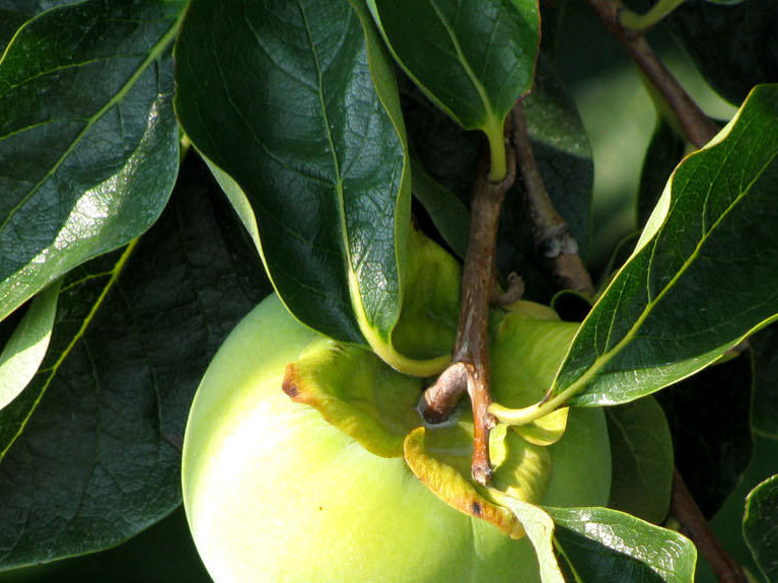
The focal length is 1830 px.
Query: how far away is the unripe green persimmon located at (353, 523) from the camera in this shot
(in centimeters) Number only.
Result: 26.2
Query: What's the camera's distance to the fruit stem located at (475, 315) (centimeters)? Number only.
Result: 27.1
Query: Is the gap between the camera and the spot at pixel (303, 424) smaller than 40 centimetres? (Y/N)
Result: Y
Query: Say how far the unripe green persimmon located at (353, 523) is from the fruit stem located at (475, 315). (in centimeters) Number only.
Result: 3.6
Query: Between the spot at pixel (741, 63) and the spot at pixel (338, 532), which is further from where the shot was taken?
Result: spot at pixel (741, 63)
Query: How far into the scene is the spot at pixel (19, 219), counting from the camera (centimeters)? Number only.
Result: 28.0
